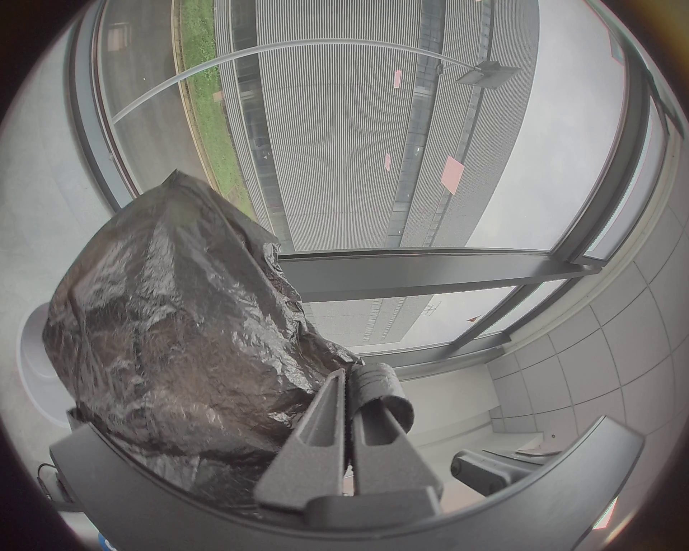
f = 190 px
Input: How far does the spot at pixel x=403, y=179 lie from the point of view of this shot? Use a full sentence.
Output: Along the camera's viewing axis, the spot at pixel x=403, y=179 is 49.8 cm out.
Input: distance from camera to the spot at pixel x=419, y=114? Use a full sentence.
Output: In this image, the depth of the spot at pixel x=419, y=114 is roughly 35.7 cm.
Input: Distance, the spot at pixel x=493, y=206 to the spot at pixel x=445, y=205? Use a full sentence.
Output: The actual distance between the spot at pixel x=493, y=206 and the spot at pixel x=445, y=205 is close to 22.0 cm.
